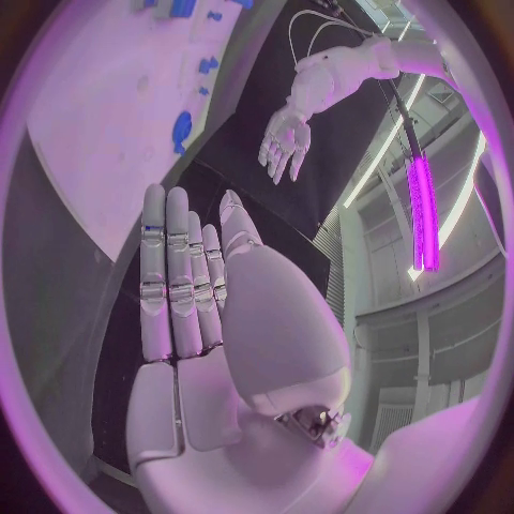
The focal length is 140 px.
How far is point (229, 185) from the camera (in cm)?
99.6
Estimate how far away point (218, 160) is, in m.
0.87
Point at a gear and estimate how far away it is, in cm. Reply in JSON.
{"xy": [182, 130], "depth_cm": 22.9}
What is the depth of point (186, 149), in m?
0.32
